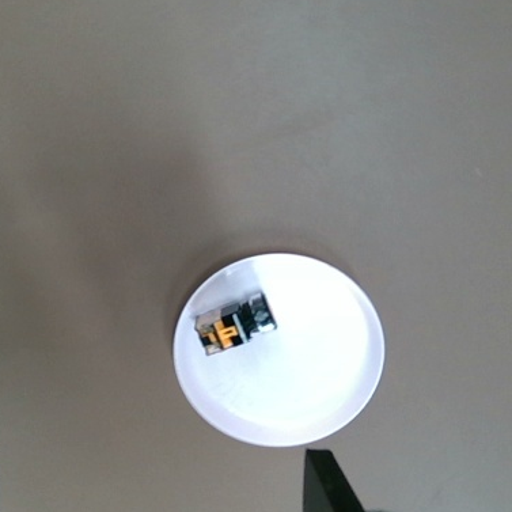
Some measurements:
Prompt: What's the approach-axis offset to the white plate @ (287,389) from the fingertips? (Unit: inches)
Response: 13 inches

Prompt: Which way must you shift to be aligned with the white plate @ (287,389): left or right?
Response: Right

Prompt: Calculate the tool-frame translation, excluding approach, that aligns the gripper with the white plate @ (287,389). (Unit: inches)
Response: Right: 4 inches, down: 4 inches

